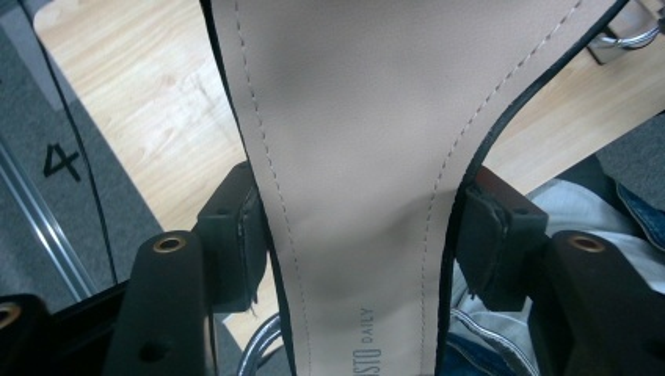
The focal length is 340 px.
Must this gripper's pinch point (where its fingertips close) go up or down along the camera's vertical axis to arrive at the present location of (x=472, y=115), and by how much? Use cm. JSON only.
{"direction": "up", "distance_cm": 1.8}

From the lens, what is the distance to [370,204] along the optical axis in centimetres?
8.3

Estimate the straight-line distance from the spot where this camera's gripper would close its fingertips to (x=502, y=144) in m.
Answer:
0.45

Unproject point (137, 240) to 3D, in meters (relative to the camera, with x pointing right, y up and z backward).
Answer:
(-0.663, -0.177, -1.149)

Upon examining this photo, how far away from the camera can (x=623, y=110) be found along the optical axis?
1.584ft

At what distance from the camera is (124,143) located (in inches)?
19.28

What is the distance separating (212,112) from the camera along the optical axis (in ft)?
1.60

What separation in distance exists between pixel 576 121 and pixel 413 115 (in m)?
0.53

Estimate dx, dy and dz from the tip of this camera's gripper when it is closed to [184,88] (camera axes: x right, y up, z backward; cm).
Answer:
(-22.2, 14.5, -37.4)

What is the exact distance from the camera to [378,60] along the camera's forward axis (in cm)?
6.9

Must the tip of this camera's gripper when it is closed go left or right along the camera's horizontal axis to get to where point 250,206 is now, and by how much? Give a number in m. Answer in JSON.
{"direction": "left", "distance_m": 0.029}

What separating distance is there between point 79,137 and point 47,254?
0.42 m

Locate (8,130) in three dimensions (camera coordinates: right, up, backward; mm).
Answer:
(-1083, 192, -1130)

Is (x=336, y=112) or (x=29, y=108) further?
(x=29, y=108)

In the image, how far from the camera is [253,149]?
78 millimetres

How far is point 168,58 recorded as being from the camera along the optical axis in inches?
19.01

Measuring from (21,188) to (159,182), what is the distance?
103.0 centimetres

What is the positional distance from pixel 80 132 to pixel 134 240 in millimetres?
405

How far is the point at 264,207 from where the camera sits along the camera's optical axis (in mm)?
84

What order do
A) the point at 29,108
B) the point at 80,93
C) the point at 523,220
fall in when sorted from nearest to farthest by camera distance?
the point at 523,220, the point at 80,93, the point at 29,108

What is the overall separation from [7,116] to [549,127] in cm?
154.6

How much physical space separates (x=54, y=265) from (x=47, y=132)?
0.46 meters

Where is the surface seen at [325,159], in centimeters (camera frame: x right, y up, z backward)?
(-0.2, 0.7, -7.8)

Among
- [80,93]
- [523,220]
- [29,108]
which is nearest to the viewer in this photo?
[523,220]

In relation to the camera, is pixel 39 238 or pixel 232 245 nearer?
pixel 232 245

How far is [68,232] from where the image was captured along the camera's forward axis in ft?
3.77

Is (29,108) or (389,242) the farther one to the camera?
(29,108)
